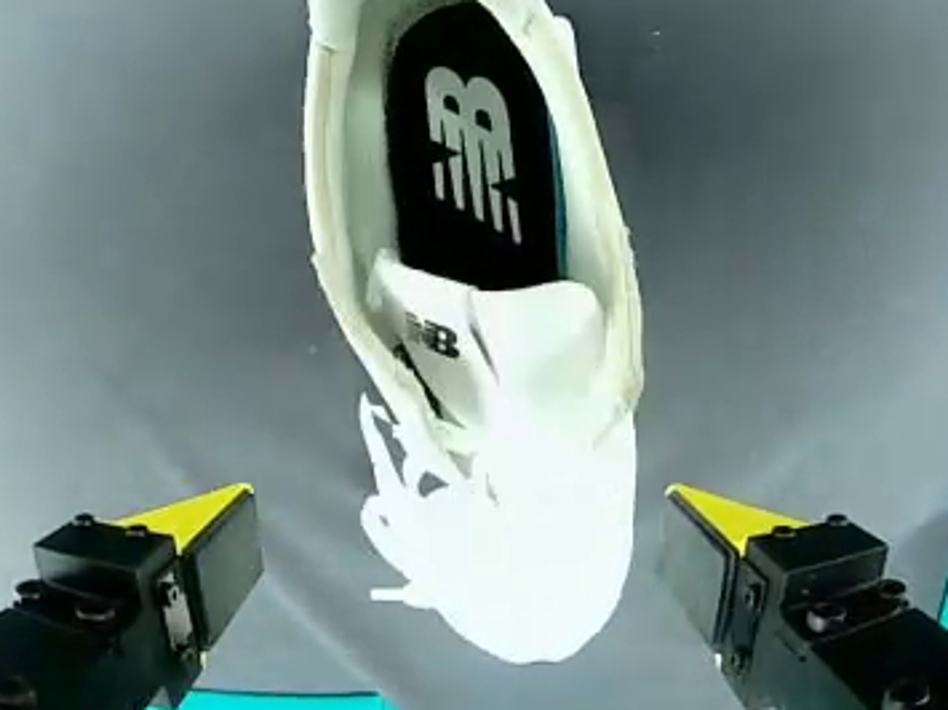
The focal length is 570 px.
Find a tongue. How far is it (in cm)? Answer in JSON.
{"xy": [495, 350], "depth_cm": 12.7}
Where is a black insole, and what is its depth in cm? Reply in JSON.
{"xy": [476, 196], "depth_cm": 18.0}
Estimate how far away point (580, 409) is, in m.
0.133
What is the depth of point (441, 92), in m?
0.174
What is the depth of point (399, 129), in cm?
17.7
